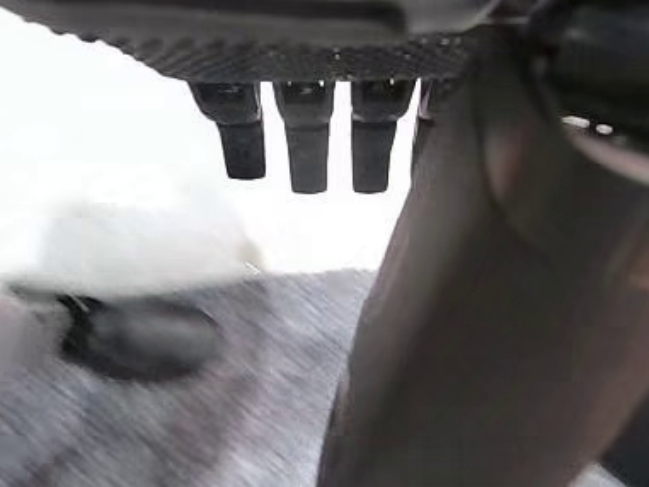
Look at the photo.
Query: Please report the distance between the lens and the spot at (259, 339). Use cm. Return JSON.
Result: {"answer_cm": 48.1}
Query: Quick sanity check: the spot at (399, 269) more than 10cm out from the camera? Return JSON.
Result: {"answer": false}
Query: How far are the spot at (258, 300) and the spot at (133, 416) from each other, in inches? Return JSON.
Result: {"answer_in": 5.5}
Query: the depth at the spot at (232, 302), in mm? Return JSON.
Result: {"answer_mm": 479}
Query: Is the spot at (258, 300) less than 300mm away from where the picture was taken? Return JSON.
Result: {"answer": false}
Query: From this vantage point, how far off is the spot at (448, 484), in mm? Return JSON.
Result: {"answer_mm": 69}
